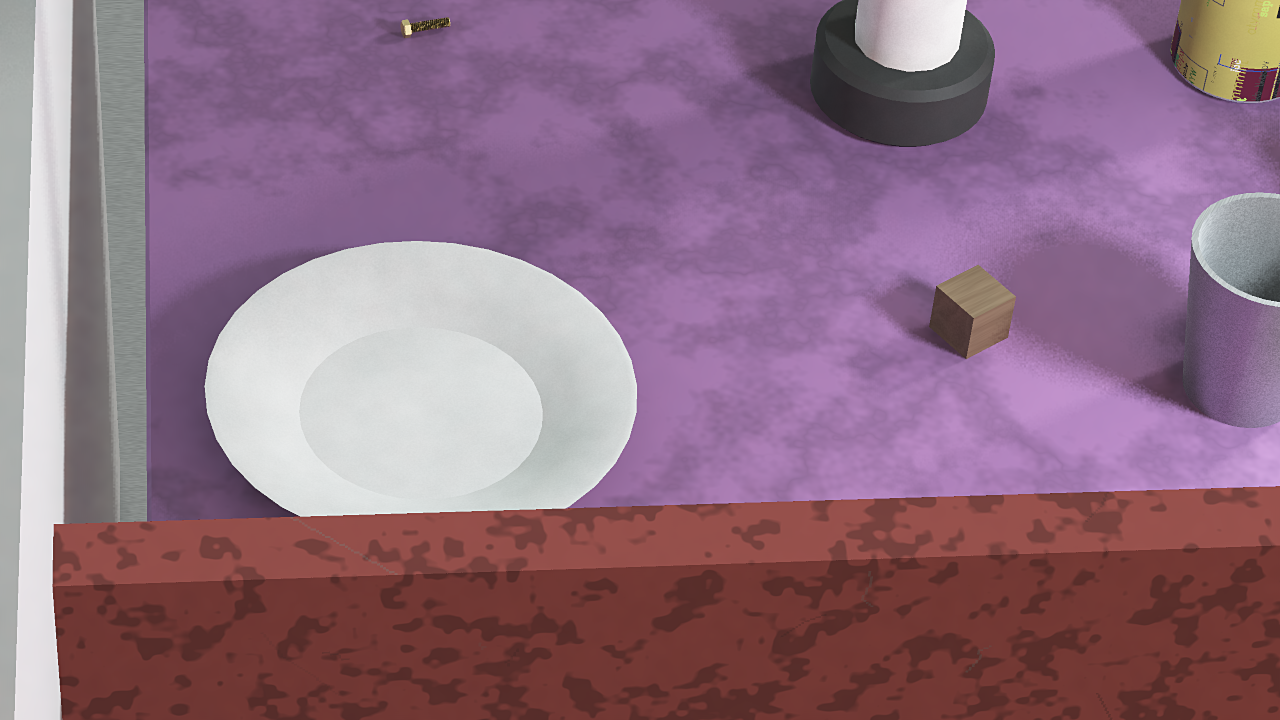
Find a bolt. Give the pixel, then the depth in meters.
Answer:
(423,26), 1.664 meters

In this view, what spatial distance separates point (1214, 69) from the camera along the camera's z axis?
1659 mm

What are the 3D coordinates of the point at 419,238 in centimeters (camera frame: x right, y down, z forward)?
(-10.1, -5.6, 156.2)

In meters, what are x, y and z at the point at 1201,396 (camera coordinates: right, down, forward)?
(0.248, 0.016, 1.509)

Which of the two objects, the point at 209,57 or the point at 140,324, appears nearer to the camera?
the point at 209,57

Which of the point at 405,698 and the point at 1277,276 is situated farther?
the point at 1277,276

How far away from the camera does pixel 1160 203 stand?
63.59 inches

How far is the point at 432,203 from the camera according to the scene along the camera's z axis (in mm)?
1580

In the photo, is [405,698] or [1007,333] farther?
[1007,333]

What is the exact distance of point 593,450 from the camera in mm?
1451

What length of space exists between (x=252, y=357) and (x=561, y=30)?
0.286m

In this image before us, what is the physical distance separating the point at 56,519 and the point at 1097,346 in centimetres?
47.5

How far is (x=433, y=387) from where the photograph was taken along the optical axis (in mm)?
1488

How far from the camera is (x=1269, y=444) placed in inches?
59.19

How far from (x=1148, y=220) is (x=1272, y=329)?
0.531ft

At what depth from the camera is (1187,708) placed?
2.897 ft

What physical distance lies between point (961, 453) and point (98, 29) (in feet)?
4.406

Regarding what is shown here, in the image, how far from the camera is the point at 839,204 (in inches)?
62.95
